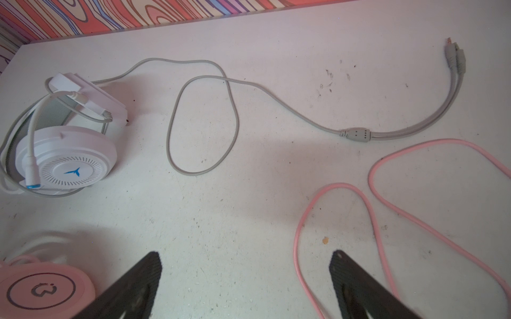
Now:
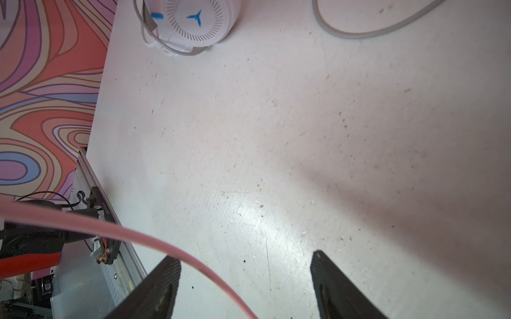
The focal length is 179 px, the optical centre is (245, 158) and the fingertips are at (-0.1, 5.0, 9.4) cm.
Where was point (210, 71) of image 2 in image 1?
[90, 204]
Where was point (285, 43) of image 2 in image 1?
[154, 179]
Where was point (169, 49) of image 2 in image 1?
[39, 195]
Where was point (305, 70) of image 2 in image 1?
[169, 195]
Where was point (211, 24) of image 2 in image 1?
[90, 173]
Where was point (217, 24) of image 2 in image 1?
[95, 172]
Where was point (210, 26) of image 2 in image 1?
[88, 174]
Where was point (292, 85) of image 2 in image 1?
[163, 206]
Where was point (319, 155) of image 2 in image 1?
[187, 251]
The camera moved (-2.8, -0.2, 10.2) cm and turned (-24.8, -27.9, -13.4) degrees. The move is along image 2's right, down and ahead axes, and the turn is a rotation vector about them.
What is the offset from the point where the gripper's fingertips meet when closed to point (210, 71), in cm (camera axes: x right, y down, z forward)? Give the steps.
Same point in image 1: (90, 204)
Lens distortion: small, but non-square pixels can throw off triangulation
Depth ≈ 24.7 cm
Right of the camera ≈ -4.9 cm
Down from the camera ≈ -11.2 cm
From the fingertips = (right, down, depth) - fingertips = (-4.9, -11.2, 24.7) - (-0.1, 5.0, 9.4) = (-4.8, -16.2, 15.3) cm
Between the fingers? no
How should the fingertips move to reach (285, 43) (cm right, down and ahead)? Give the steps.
Same point in image 1: (154, 179)
Lens distortion: small, but non-square pixels can throw off triangulation
Depth ≈ 18.3 cm
Right of the camera ≈ 4.2 cm
Down from the camera ≈ -11.0 cm
From the fingertips = (right, down, depth) - fingertips = (4.2, -11.0, 18.3) - (-0.1, 5.0, 9.4) = (4.3, -16.0, 8.9) cm
Between the fingers? no
